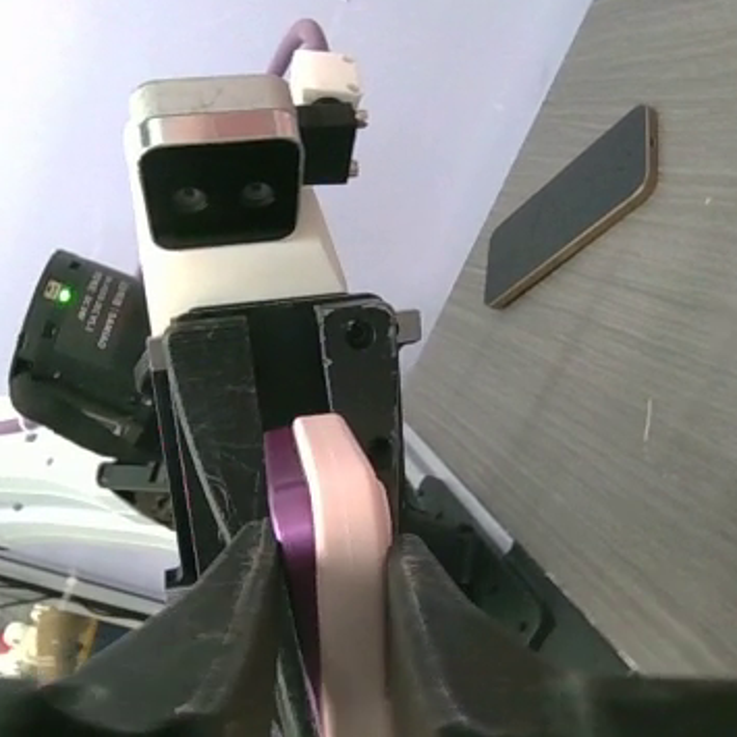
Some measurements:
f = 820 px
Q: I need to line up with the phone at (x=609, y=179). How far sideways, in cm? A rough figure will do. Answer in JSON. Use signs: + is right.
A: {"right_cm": 17}
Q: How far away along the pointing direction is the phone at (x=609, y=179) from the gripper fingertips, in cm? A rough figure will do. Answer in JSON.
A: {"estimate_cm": 38}
